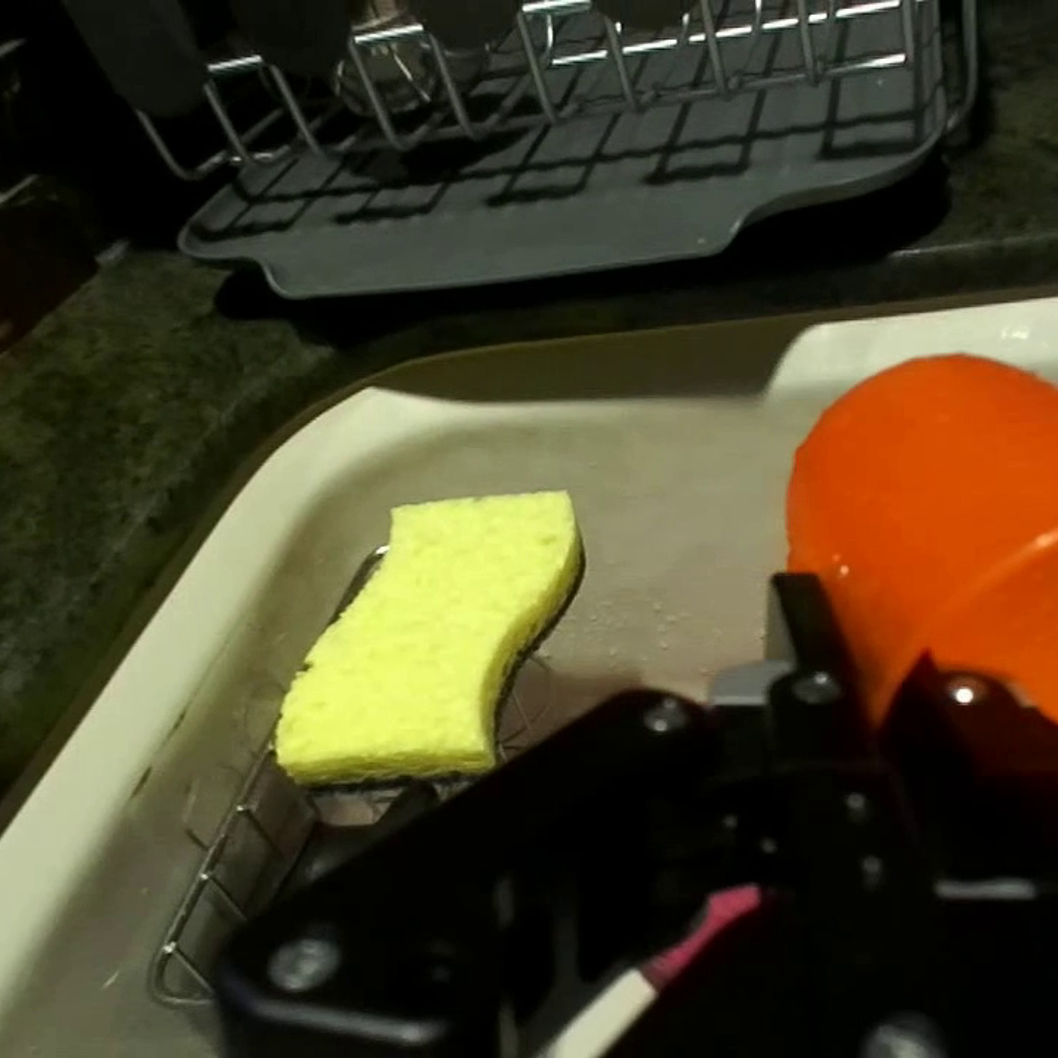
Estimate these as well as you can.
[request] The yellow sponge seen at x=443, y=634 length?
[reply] 12.8cm.
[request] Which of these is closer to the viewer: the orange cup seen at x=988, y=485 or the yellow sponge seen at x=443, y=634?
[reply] The orange cup.
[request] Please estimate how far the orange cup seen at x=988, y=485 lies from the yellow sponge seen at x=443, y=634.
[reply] 22.5cm.
